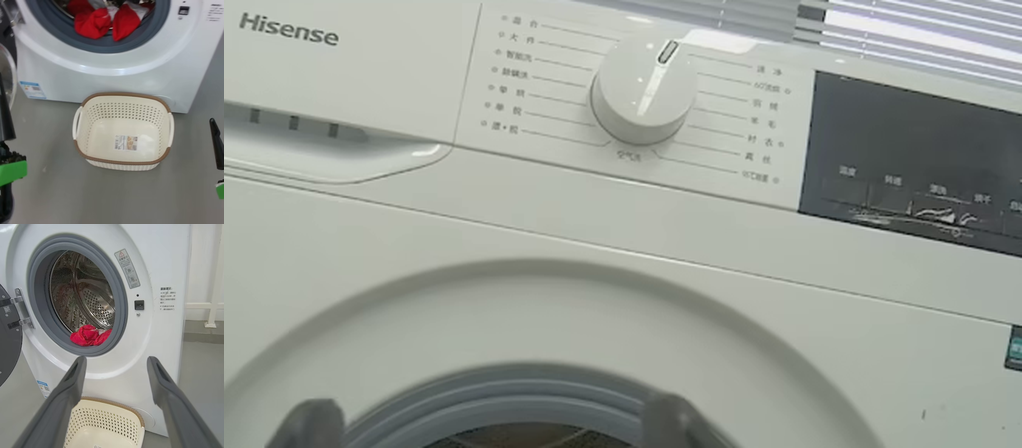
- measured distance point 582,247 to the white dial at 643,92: 9 cm.
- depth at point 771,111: 44 cm.
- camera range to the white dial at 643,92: 42 cm.
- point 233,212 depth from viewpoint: 38 cm.
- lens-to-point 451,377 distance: 41 cm.
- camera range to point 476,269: 40 cm.
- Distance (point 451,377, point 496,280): 6 cm.
